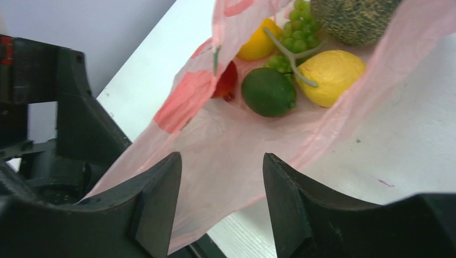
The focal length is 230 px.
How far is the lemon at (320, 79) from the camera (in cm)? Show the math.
True size ≈ 6.8 cm
Edge pixels: (306, 95), (347, 52)
Size in pixels = √((347 - 306)² + (95 - 52)²) = 59 px
Depth = focal length × true size / size in pixels = 230 × 6.8 / 59 = 26.5 cm
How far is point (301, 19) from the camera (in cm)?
35.8
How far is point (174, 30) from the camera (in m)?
0.545
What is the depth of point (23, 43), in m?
0.173
